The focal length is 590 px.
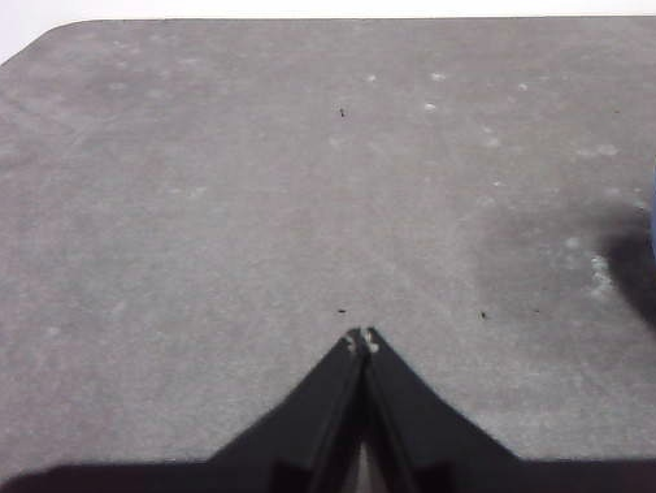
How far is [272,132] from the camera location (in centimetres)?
48.0

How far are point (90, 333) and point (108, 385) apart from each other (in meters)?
0.04

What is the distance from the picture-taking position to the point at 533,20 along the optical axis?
72.4cm

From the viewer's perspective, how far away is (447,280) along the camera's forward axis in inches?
12.79

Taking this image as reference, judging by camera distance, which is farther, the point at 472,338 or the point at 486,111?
the point at 486,111

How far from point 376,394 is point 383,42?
62.6 cm

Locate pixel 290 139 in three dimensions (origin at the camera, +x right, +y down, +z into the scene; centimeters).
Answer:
(-3.0, -8.5, 46.9)

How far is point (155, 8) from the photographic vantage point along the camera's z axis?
2.444 ft

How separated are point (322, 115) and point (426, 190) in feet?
0.49

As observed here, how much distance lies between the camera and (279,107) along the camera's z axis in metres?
0.52

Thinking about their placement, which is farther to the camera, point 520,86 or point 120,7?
point 120,7

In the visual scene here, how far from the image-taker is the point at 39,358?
0.29 meters

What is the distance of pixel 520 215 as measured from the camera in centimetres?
37.4

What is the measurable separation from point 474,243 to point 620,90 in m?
0.30

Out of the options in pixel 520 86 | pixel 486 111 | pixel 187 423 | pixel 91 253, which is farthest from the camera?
pixel 520 86

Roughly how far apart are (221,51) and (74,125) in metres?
0.21

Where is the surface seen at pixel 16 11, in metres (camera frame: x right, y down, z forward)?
(-0.381, -0.289, 0.741)

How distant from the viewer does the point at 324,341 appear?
0.956 feet

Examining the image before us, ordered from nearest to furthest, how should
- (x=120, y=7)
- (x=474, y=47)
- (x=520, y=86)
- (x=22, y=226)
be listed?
1. (x=22, y=226)
2. (x=520, y=86)
3. (x=474, y=47)
4. (x=120, y=7)

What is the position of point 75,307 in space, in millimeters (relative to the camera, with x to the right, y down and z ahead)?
(-131, 32, 318)

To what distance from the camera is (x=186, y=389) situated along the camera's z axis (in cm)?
27.1

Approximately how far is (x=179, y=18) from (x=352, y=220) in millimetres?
509

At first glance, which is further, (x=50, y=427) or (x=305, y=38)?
(x=305, y=38)
